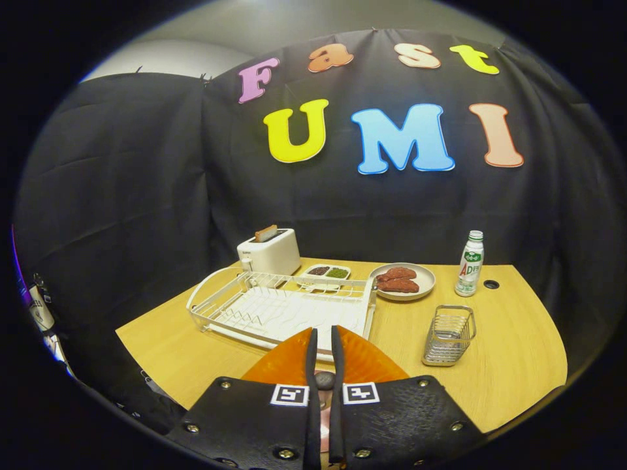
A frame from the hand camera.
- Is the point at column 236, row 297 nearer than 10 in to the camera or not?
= no
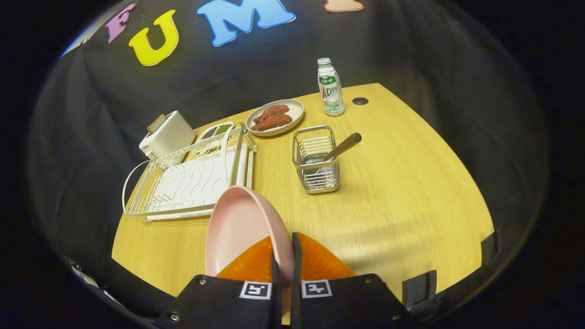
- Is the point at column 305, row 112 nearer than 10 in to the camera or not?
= no
